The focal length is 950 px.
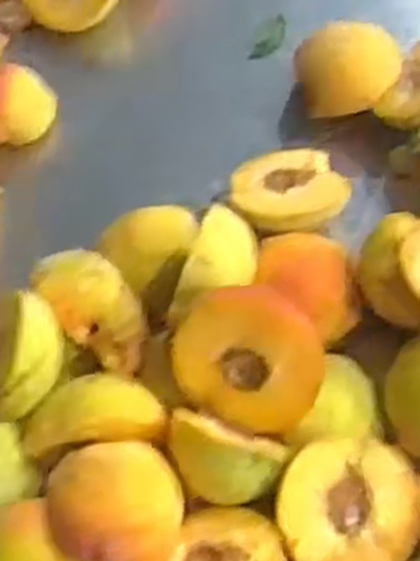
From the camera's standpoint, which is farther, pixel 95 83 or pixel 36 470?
pixel 95 83

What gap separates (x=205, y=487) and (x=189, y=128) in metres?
0.281

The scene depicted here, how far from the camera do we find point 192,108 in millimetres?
627

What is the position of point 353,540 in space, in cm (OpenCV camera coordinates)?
(6.1, 11.0, 41.6)

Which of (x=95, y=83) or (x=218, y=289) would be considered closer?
(x=218, y=289)

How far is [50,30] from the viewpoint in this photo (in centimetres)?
60.8

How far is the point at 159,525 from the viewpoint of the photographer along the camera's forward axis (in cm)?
41.7

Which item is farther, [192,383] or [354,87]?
[354,87]

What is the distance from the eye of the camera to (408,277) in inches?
17.26

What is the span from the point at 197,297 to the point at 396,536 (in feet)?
0.439

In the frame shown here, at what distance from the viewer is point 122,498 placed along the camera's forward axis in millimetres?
419

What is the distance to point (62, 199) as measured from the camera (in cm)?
61.0

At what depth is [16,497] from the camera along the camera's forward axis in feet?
1.354

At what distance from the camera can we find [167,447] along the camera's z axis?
424mm

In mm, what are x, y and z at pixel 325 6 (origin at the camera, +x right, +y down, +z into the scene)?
(77, -183, 623)

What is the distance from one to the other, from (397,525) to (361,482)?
0.024 meters

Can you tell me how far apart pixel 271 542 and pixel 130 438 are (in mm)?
74

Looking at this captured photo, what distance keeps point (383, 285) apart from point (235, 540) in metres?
0.134

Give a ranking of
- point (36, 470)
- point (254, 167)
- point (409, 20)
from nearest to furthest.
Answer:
point (36, 470), point (254, 167), point (409, 20)

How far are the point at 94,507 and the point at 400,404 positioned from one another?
14.5 cm

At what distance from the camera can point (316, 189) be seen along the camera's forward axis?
495mm

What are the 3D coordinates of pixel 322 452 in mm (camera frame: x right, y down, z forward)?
(49, 74, 419)

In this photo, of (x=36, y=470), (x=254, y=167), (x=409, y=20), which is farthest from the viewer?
(x=409, y=20)
